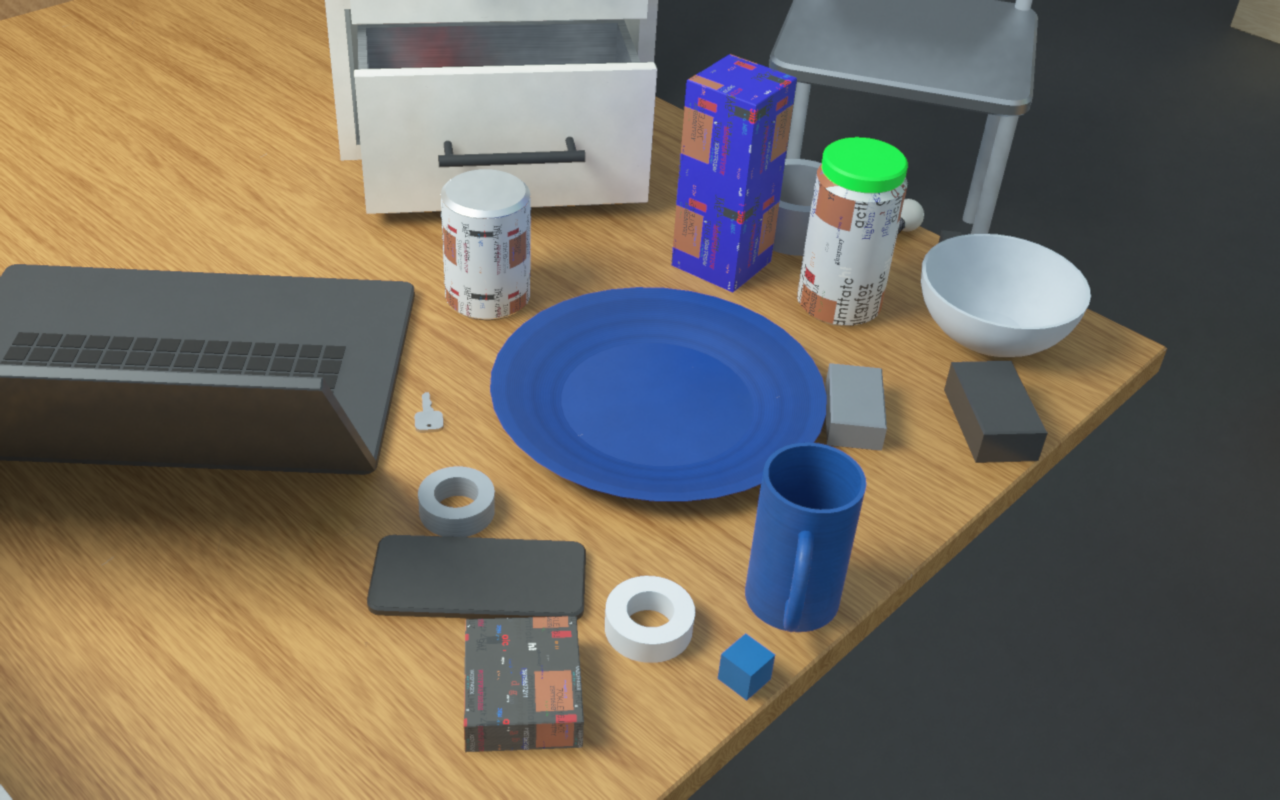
I'm wondering how far the can near (x=486, y=243) is from the roll of tape near (x=461, y=516).
Answer:
I get 262mm.
width of the roll of tape near (x=461, y=516)?
Answer:
I'd put it at 53mm.
How wide does the can measure?
Answer:
I'd estimate 71mm.
What would a ruler say the can is, lengthwise?
Answer:
It comes to about 126mm.
Find the distance between the roll of tape near (x=461, y=516) and the camera.
Answer:
941mm.
The block near (x=995, y=412) less wide than 100mm?
Answer:
yes
